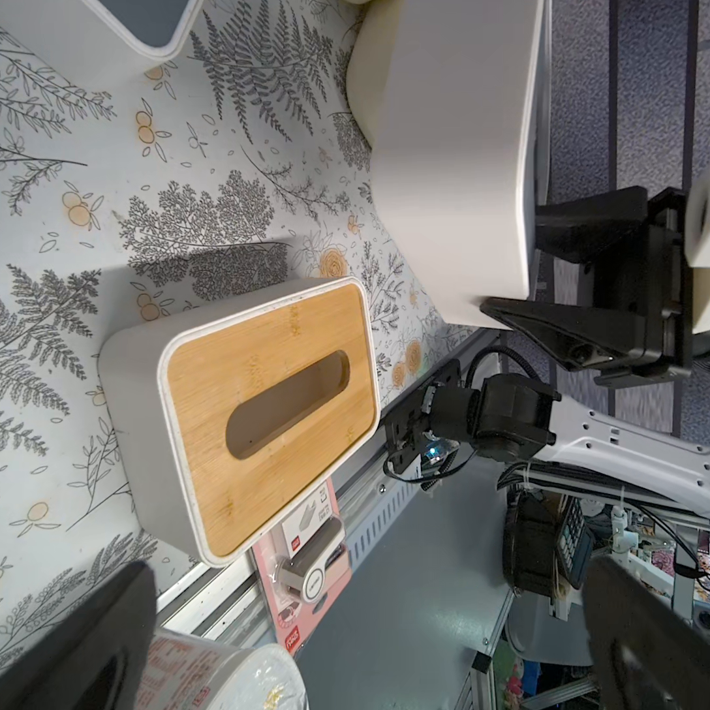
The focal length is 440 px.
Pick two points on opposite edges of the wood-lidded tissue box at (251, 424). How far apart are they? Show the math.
Actual size ≈ 18.3 cm
Edge pixels: (122, 459), (377, 390)
Size in pixels = √((377 - 122)² + (459 - 390)²) = 264 px
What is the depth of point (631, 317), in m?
0.230
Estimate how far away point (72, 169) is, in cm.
22.3
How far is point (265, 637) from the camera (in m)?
0.344
